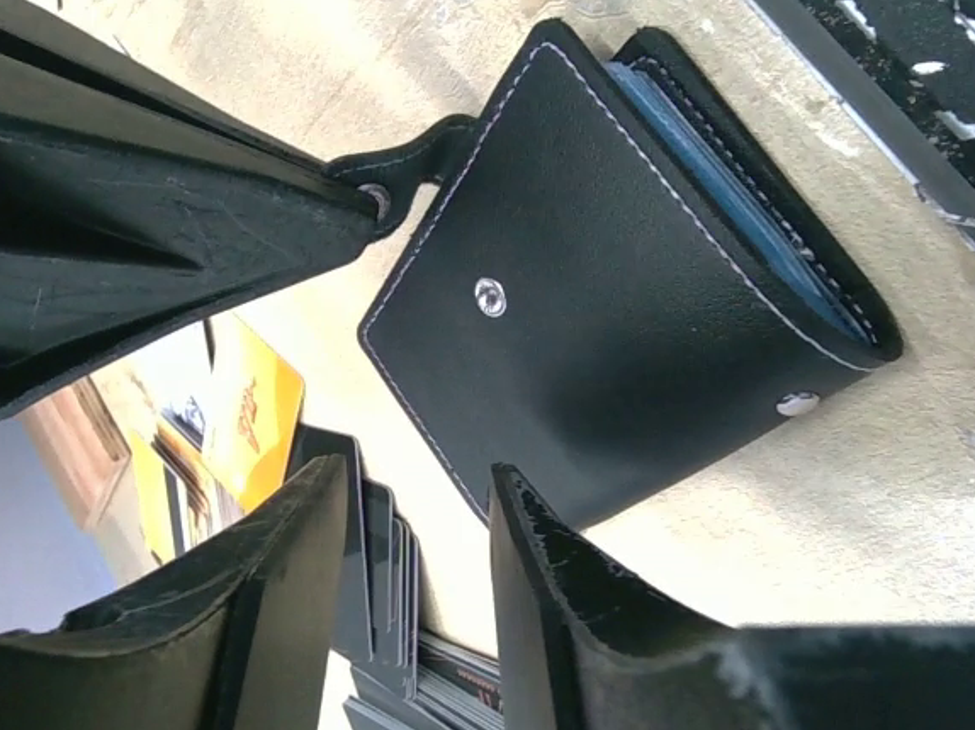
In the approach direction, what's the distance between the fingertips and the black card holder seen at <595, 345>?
0.6 in
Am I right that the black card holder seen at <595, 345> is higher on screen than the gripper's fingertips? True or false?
true
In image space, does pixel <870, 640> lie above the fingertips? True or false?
false
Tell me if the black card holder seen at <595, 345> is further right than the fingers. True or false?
true
